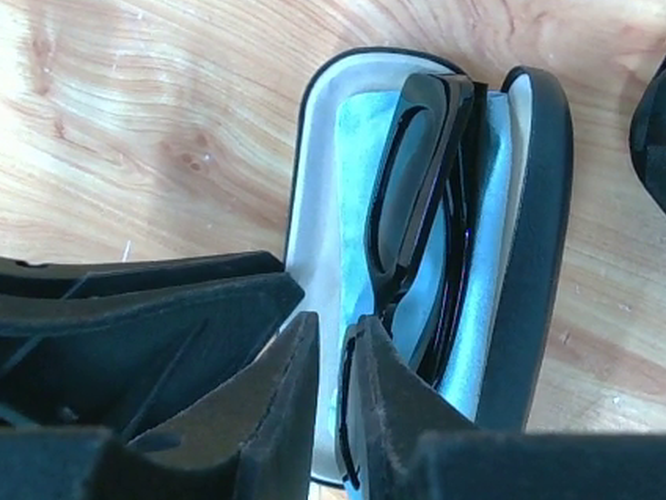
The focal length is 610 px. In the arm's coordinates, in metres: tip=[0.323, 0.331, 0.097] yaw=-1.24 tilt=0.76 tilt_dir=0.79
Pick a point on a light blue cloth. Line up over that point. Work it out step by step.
Light blue cloth: pixel (365, 112)
Going straight down, the gripper lands at: (387, 292)
Gap right in the picture ~ -0.017 m
Gap up in the picture ~ 0.052 m
Picture right, in the arm's axes = (cos(yaw), sin(yaw)) = (cos(-1.24), sin(-1.24)) = (0.325, -0.946)
Picture up, in the arm's axes = (-sin(yaw), cos(yaw)) = (0.946, 0.325)
Move = gap right * picture right + gap up * picture up = -0.017 * (0.325, -0.946) + 0.052 * (0.946, 0.325) = (0.044, 0.033) m
New position = tip + move = (0.323, 0.331) + (0.044, 0.033) = (0.367, 0.364) m
Length of the move = sqrt(0.044**2 + 0.033**2) = 0.055 m
Lined up before moving (within 0.02 m)? 0.055 >= 0.02, so no
